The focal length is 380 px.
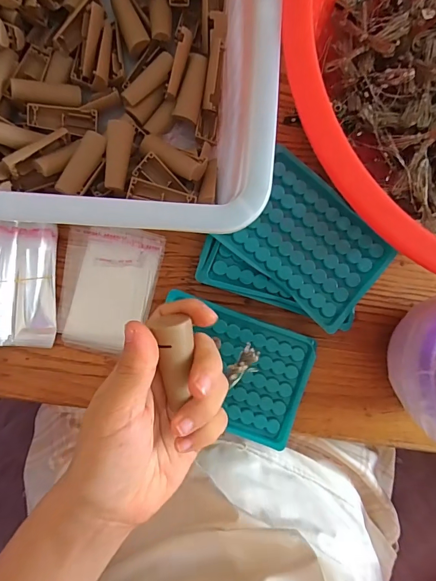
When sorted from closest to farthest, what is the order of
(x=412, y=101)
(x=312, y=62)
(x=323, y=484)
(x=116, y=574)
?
(x=312, y=62)
(x=116, y=574)
(x=412, y=101)
(x=323, y=484)

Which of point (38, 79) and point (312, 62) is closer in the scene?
point (312, 62)

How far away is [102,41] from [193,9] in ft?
0.266

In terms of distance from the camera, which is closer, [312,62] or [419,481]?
[312,62]

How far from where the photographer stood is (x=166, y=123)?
0.310 metres

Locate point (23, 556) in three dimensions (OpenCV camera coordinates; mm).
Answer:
(-102, 140, 201)

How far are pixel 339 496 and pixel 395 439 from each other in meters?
0.077

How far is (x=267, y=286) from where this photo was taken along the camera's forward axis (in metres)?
0.311

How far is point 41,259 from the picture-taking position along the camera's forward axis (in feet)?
1.002

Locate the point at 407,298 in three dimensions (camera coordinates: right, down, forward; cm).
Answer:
(16.5, 0.7, 33.4)

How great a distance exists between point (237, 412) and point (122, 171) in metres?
0.210

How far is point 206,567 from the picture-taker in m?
0.259

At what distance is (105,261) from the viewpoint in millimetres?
318

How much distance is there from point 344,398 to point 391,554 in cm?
19.4

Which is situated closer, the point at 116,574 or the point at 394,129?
the point at 116,574

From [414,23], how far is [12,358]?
405mm

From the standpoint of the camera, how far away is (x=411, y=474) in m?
0.434

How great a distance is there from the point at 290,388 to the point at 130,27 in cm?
31.7

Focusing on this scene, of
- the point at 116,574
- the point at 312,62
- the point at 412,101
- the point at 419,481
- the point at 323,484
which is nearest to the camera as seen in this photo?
the point at 312,62

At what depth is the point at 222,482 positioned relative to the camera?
30.9 centimetres

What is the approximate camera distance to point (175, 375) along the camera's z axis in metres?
0.194

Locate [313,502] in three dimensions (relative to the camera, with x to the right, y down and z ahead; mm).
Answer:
(84, 185, 334)

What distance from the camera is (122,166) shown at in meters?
0.283
